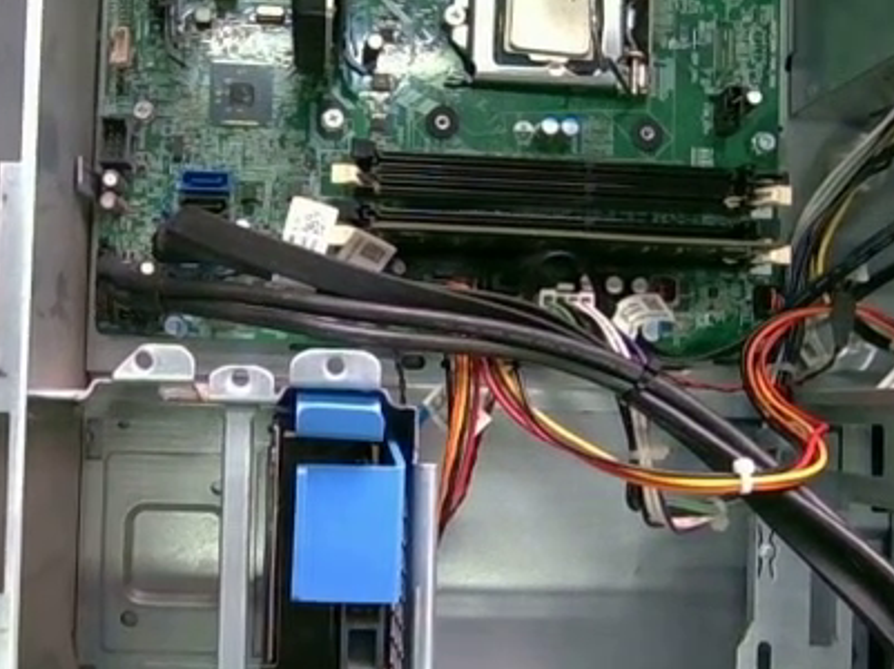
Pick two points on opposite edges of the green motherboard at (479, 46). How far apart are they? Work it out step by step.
Real size ≈ 24.6 cm
Edges: (105, 46), (779, 46)
Size in the image = 779 - 105 = 674 px
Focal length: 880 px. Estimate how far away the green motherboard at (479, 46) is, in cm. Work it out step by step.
Distance = focal length × real size / size in the image = 880 × 24.6 / 674 = 32.1 cm
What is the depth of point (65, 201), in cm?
27.2
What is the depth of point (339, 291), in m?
0.240
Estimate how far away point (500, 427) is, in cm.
33.0
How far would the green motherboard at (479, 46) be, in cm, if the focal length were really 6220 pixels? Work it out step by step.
Distance = focal length × real size / size in the image = 6220 × 24.6 / 674 = 227.0 cm
